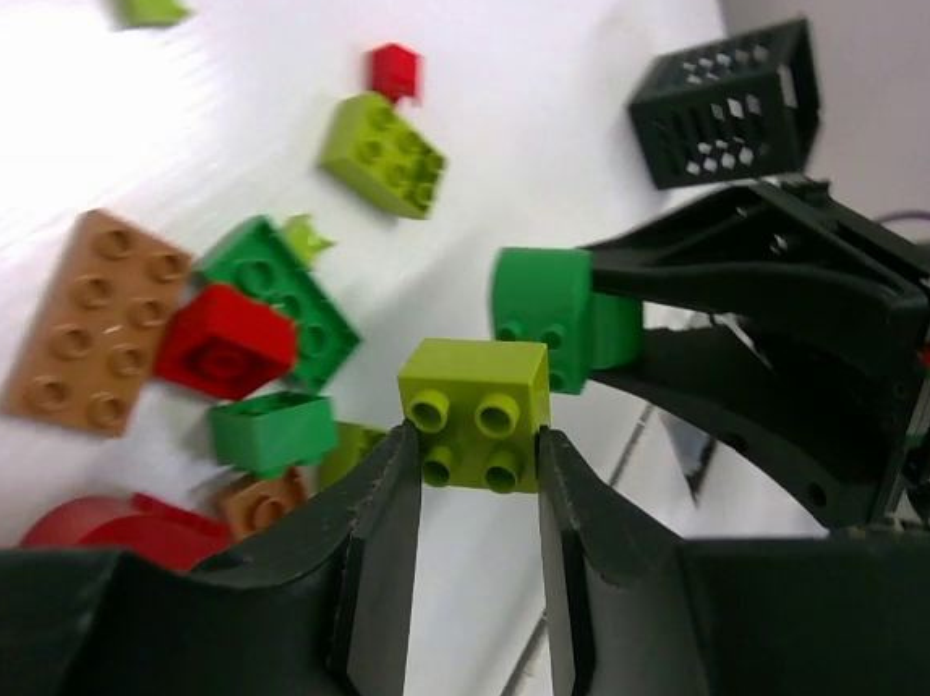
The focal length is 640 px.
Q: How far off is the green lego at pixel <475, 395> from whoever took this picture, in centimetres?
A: about 14.6 centimetres
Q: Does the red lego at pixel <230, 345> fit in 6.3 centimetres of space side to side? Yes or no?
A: yes
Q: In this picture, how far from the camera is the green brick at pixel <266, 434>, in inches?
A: about 8.2 inches
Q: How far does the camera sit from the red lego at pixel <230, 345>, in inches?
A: about 7.9 inches
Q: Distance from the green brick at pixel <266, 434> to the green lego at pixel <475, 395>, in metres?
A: about 0.097 metres
